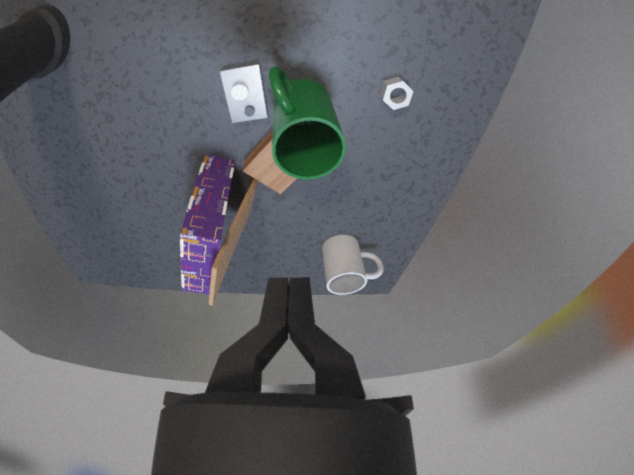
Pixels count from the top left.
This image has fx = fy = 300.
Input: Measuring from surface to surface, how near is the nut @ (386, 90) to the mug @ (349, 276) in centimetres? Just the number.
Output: 23.9
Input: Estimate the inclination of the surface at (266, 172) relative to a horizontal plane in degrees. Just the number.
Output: 0
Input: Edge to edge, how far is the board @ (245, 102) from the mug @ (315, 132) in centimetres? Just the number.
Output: 0.8
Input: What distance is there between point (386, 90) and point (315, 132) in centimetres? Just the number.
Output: 9.5
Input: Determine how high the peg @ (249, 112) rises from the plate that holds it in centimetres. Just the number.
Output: 0.7
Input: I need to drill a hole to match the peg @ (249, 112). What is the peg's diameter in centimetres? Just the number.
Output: 1.2
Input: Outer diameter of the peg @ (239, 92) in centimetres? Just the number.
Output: 1.7
